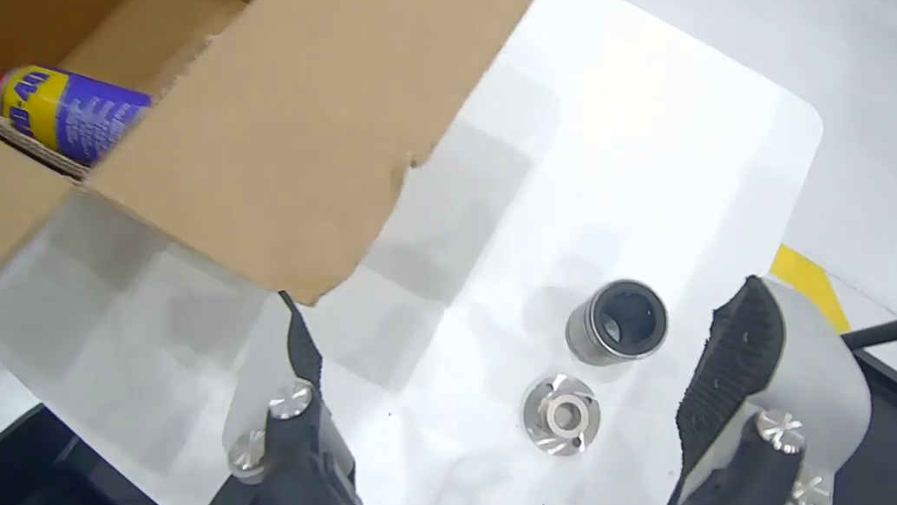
depth of the small flanged fitting at [563, 415] - 30.1 cm.
width of the small flanged fitting at [563, 415] in scene - 5.8 cm.
